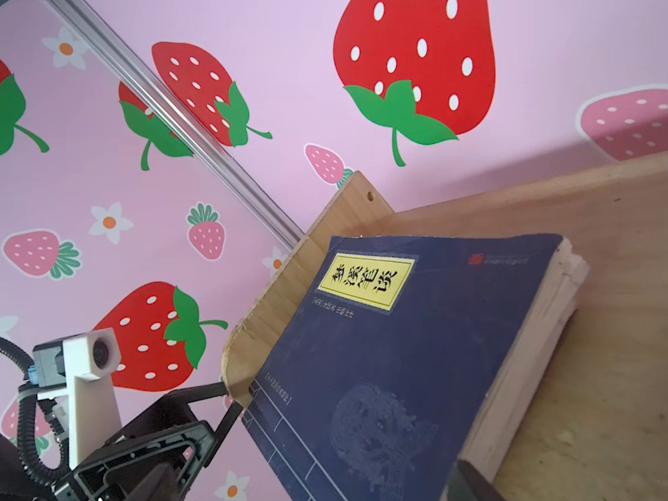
the spot at pixel <260, 327> distance from viewpoint: 28 cm
the spot at pixel <179, 7> z-depth: 50 cm
measured distance the spot at pixel <56, 302> to the spot at pixel <319, 319>: 51 cm
spatial distance the spot at pixel <179, 7> to the spot at pixel <260, 327>: 44 cm
the spot at pixel <446, 397> depth from viewpoint: 14 cm
direct distance the spot at pixel <446, 397>–the spot at pixel <341, 169>: 44 cm
the spot at pixel <319, 319> distance to camera: 25 cm
estimated depth of the spot at pixel <341, 169>: 56 cm
